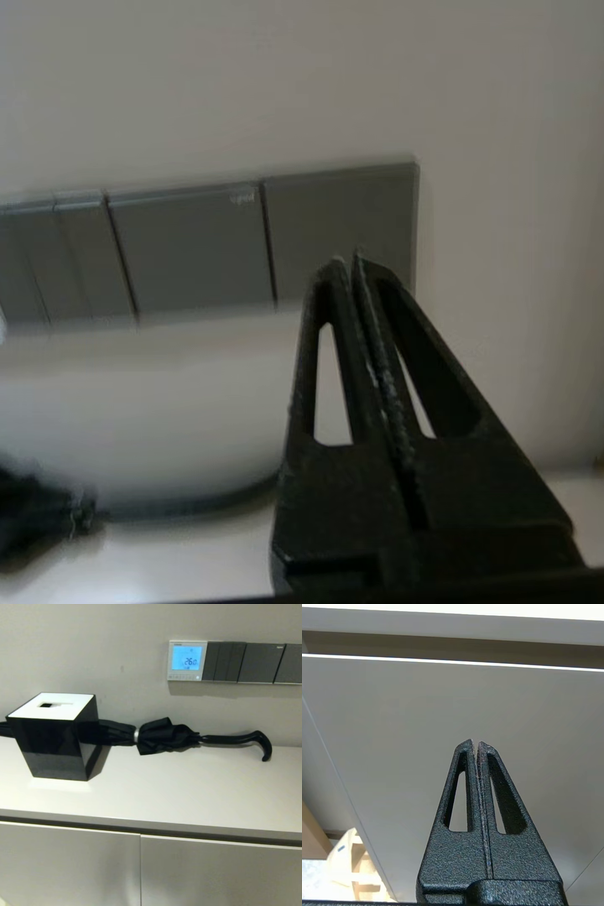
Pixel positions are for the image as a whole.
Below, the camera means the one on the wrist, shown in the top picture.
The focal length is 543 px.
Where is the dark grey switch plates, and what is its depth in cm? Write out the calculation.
Position in the image: (190, 251)
Edge pixels: (123, 256), (267, 242)
Apparent size = sqrt((267 - 123)^2 + (256 - 242)^2) = 145 px
Physical size: about 8.4 cm
Depth = focal length * physical size / apparent size = 543 * 8.4 / 145 = 31.5 cm
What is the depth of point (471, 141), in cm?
28.4
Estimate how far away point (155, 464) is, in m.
0.44
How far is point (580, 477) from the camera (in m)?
0.42
